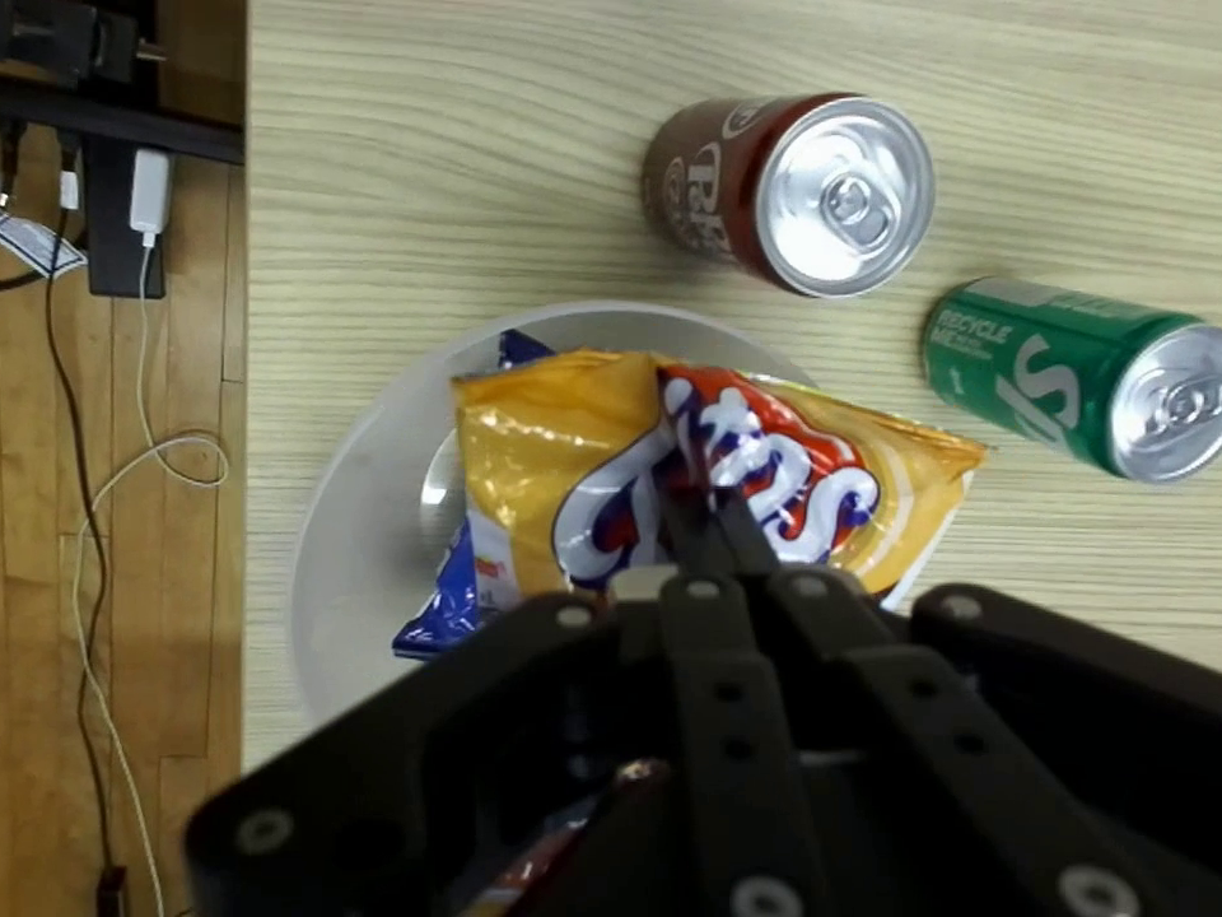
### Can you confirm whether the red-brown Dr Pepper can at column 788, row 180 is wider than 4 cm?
yes

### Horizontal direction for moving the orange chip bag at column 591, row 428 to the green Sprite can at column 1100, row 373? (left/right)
right

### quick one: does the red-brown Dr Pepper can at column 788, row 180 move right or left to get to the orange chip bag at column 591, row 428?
left

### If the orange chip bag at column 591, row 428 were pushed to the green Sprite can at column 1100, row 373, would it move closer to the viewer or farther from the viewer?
farther

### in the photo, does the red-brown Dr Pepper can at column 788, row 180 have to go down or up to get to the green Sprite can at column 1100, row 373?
down

